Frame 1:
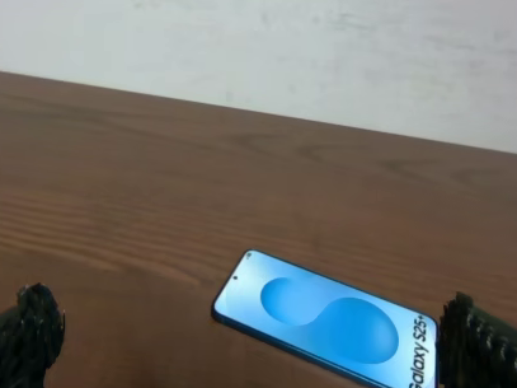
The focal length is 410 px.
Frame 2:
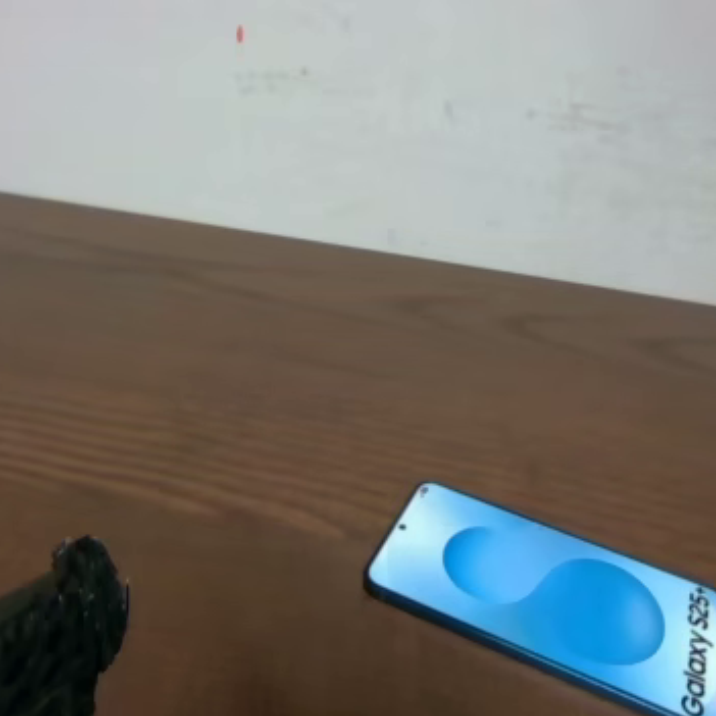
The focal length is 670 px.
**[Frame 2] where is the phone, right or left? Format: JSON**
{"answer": "right"}

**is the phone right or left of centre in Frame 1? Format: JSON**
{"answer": "right"}

